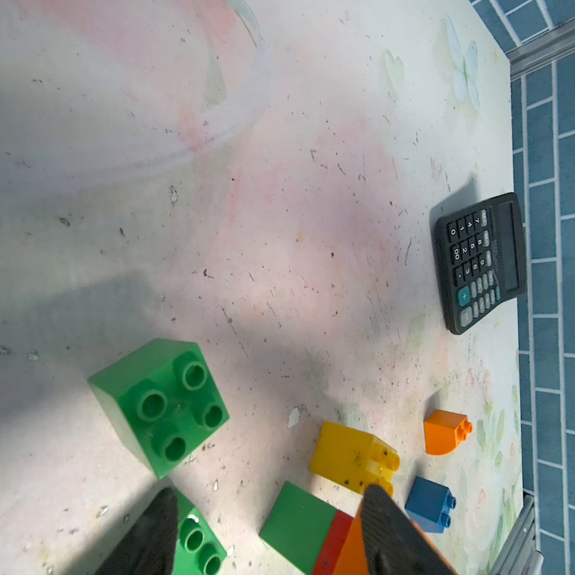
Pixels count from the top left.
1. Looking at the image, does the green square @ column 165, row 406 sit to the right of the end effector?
No
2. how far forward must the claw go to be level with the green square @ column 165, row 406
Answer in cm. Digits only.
1.7
